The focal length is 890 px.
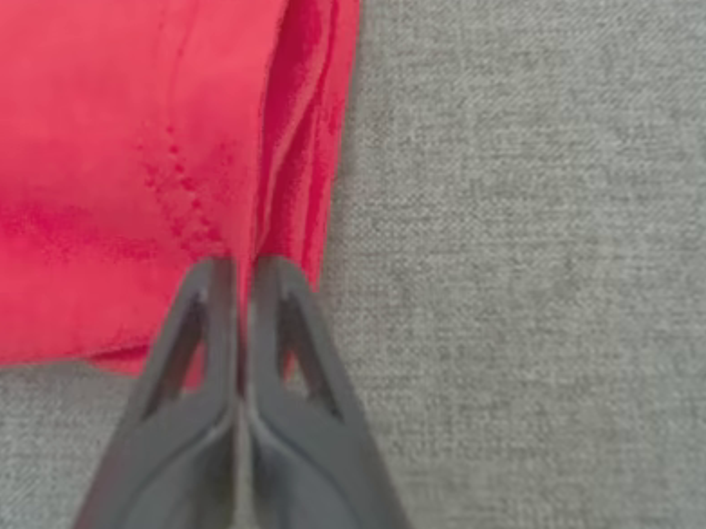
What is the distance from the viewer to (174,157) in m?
0.119

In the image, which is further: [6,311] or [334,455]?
[6,311]

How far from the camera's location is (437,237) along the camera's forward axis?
0.434 feet

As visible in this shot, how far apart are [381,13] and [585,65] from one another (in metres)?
0.034

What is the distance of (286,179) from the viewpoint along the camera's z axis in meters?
0.124

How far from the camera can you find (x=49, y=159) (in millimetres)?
122

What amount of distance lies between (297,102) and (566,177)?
1.63 inches

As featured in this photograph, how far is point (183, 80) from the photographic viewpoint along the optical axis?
11.9cm

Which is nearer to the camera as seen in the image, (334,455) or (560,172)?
(334,455)

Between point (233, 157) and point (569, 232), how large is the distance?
0.163 ft

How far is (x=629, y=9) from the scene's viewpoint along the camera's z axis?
14.4 centimetres

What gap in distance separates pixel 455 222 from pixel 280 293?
0.043m

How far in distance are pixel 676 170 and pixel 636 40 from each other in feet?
0.076

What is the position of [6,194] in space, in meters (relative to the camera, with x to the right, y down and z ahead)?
(-0.051, -0.010, 0.125)

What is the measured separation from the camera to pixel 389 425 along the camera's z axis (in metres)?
0.124

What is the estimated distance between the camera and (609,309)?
127 mm

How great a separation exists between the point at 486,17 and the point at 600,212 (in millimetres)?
38

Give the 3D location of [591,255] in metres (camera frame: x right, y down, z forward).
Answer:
(0.033, -0.002, 0.130)

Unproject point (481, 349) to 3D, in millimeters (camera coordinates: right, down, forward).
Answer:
(17, 11, 127)

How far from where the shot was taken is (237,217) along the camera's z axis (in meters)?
0.117
